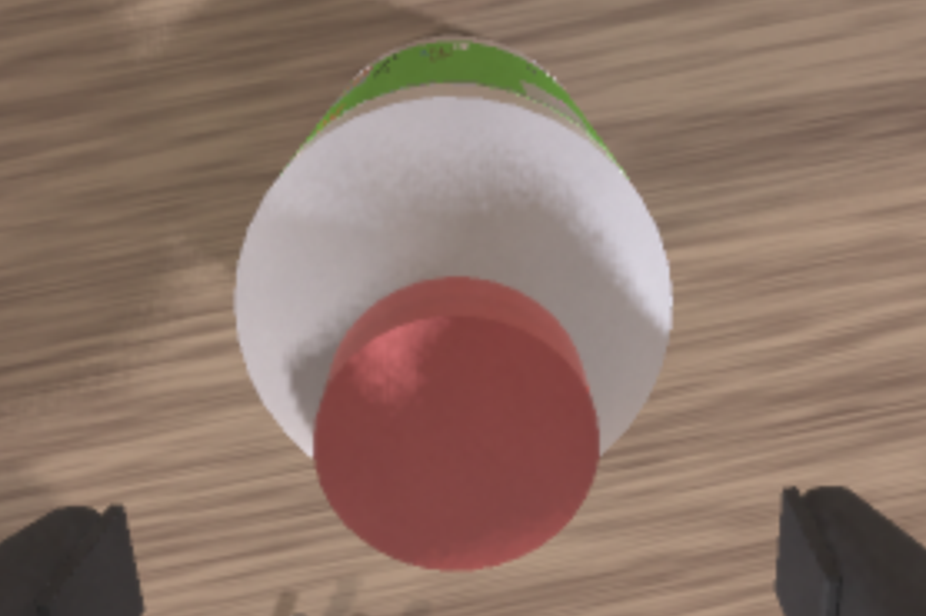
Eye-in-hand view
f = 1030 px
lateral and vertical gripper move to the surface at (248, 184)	0.054 m to the left, 0.017 m up
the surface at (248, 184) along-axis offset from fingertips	0.124 m
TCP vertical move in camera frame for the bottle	up
